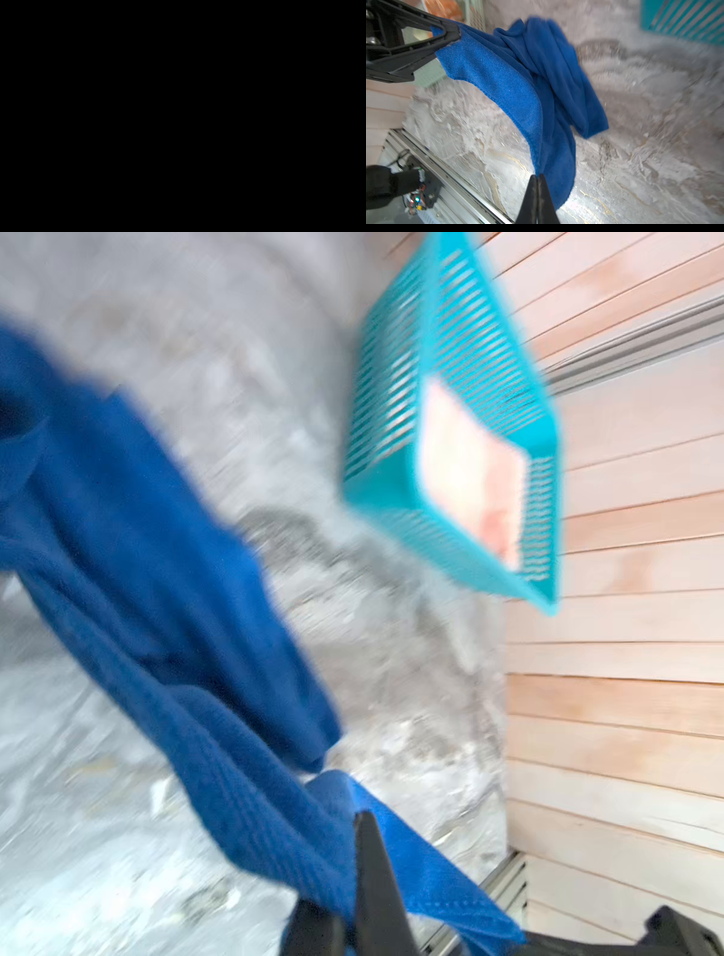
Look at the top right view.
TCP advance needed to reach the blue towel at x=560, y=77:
7.4 inches
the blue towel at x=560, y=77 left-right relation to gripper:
right
